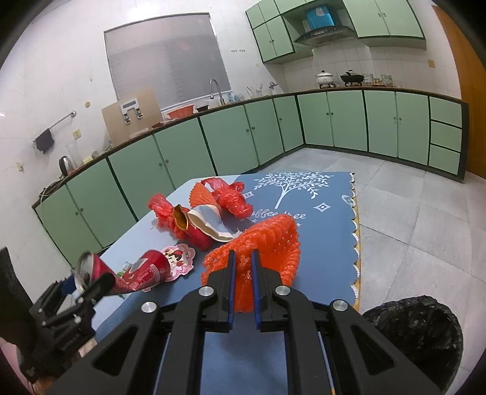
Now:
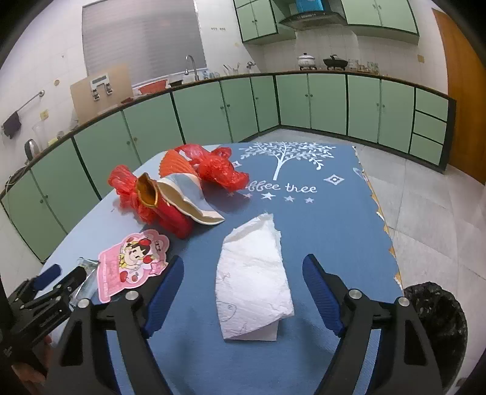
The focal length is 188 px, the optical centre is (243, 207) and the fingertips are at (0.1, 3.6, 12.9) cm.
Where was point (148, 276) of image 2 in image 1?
[179, 274]
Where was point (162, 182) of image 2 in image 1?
[190, 213]
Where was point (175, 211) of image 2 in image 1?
[199, 233]
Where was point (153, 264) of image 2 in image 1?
[183, 267]
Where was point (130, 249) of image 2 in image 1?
[167, 257]
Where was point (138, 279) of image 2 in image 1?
[172, 276]
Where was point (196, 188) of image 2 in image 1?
[216, 216]
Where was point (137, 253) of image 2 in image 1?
[172, 260]
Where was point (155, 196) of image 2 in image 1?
[186, 222]
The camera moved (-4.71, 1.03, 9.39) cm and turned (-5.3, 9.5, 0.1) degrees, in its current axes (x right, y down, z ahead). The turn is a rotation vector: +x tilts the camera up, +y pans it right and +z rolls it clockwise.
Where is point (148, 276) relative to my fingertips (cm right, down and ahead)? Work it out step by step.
Same point in image 1: (179, 274)
Lens distortion: noticeable, but triangulation still works here
Without the rotation = (179, 274) rotated by (5.3, -9.5, -0.1) degrees = (144, 259)
Parallax in y = 259 - 276 = -17 px
Pixels from centre = 259 - 207 = 52 px
Depth = (focal length * move down - pixels from centre * move ahead) / parallax = (188 * 1.03 - 52 * 9.39) / (-17) = (193.64 - 488.28) / (-17) = -294.64 / (-17) = 17.3 cm
Right of the camera ~ -10.2 cm
Down from the camera ~ 7.4 cm
Offset = (right, down, depth) - fingertips = (-10.2, 7.4, 17.3) - (0.1, 3.6, 12.9) = (-10.3, 3.8, 4.4) cm
If I closed now, would that point be between the fingertips? no
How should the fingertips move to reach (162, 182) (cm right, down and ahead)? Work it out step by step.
Same point in image 1: (190, 213)
Lens distortion: too large to triangulate
Estimated depth ~ 18.7 cm
Right of the camera ~ -8.8 cm
Down from the camera ~ -2.7 cm
Offset = (right, down, depth) - fingertips = (-8.8, -2.7, 18.7) - (0.1, 3.6, 12.9) = (-8.9, -6.3, 5.8) cm
If I closed now, would that point be between the fingertips? no
